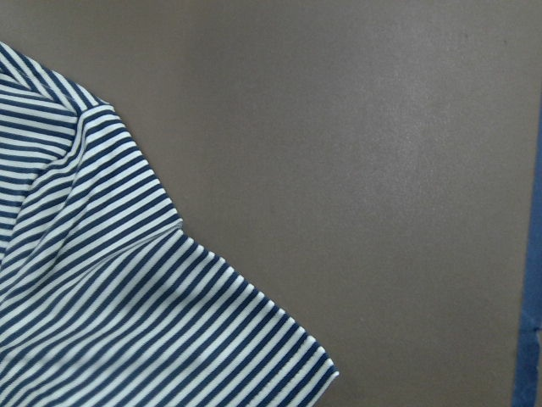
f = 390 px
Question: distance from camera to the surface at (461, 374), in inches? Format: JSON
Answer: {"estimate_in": 6.9}

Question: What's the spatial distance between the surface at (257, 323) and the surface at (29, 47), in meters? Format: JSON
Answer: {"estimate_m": 0.210}

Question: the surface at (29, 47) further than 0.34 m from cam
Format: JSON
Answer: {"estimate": false}

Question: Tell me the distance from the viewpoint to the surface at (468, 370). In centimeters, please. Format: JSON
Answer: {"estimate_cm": 17.7}

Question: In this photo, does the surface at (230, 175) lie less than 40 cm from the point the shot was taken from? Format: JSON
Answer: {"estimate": true}

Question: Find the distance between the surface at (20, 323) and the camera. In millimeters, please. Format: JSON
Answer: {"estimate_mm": 187}

